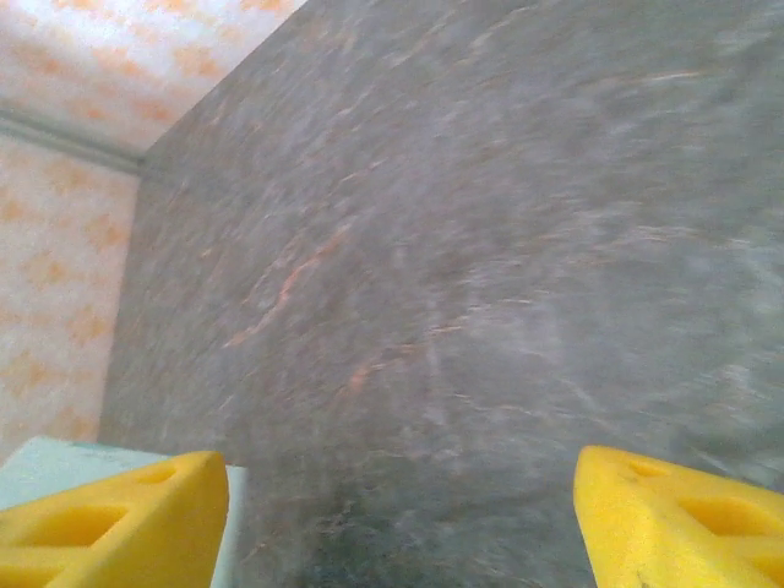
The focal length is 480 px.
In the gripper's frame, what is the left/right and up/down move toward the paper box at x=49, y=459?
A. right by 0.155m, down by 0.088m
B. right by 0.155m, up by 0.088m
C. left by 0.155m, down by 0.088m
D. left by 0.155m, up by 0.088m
C
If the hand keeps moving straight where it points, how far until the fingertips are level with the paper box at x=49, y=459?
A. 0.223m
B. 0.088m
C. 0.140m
B
